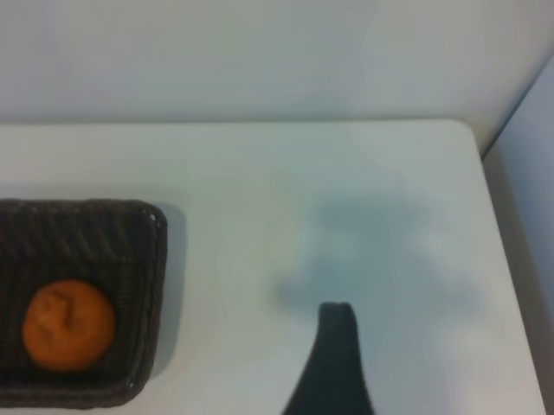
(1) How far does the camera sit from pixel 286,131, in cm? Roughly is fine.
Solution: 61 centimeters
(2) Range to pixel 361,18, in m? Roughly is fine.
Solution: 0.49 meters
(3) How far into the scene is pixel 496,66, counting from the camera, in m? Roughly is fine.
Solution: 0.55 meters
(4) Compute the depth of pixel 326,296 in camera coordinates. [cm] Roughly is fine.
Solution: 50 centimeters
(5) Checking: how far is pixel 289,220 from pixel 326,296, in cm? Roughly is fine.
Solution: 10 centimeters
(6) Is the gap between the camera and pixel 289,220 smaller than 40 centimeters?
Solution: no
